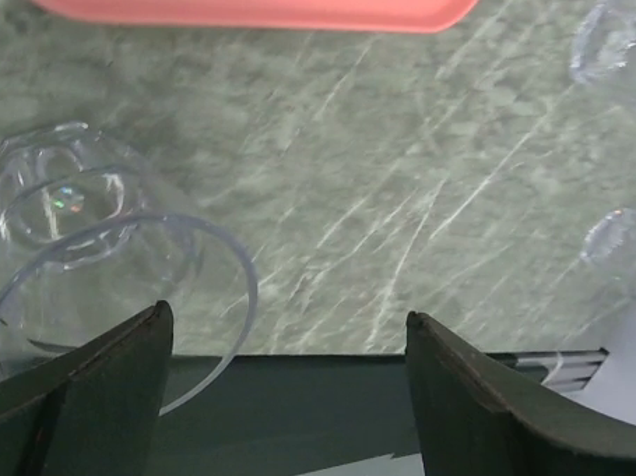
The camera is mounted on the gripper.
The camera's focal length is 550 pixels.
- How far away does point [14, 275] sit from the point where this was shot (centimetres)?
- 21.8 centimetres from the camera.
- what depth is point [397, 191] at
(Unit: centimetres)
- It's roughly 33.7 centimetres from the lens.
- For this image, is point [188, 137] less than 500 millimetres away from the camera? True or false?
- True
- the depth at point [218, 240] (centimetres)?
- About 28.1 centimetres from the camera.
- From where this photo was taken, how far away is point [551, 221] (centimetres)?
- I'd say 47.0 centimetres.
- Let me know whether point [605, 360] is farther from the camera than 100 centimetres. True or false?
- False
